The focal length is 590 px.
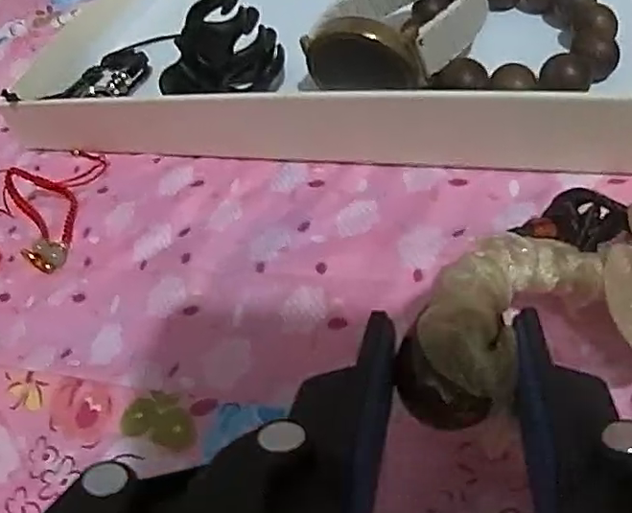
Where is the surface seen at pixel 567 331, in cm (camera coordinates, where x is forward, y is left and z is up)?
(14.0, -6.2, -2.0)

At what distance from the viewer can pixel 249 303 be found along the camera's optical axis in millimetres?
185

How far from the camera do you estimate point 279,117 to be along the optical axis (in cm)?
20.5

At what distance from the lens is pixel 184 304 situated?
19.3 cm

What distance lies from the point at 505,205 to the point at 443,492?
3.60 inches

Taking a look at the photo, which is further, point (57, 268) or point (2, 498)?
point (57, 268)

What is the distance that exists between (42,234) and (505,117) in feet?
0.65

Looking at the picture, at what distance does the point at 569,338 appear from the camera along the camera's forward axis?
0.14 m

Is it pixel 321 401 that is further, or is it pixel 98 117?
pixel 98 117

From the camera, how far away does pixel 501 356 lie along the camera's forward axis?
0.11 meters

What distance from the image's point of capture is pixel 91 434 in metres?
0.17

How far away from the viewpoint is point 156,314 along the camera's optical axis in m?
0.19

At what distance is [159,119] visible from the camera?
0.23m

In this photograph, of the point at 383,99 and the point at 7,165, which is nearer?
the point at 383,99

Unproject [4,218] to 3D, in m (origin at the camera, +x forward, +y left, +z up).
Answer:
(0.267, 0.158, 0.013)

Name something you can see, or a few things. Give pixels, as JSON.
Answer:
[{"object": "wooden bead bracelet", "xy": [559, 37]}, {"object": "watch", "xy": [396, 28]}]

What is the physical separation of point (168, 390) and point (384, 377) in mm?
95
